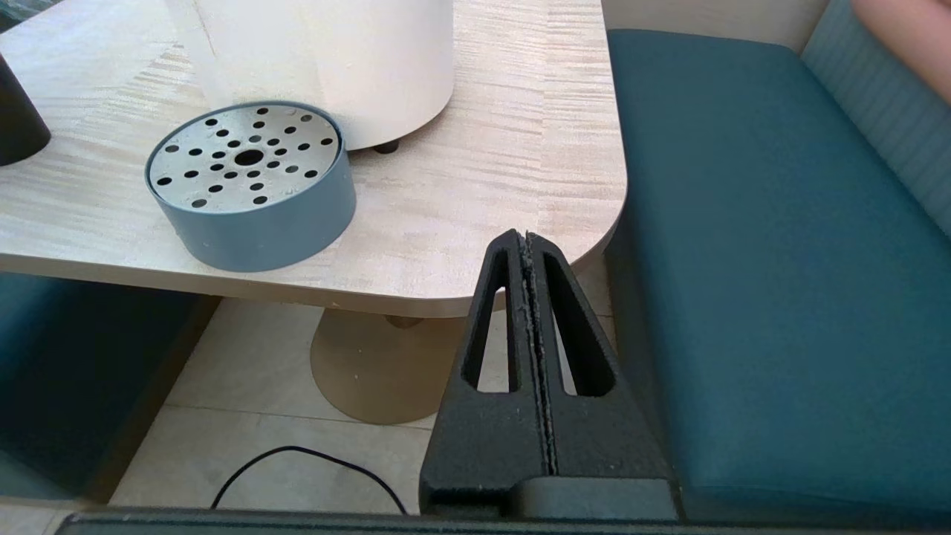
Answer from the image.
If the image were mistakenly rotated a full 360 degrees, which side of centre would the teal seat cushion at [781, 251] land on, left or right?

right

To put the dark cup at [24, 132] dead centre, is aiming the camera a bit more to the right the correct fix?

no

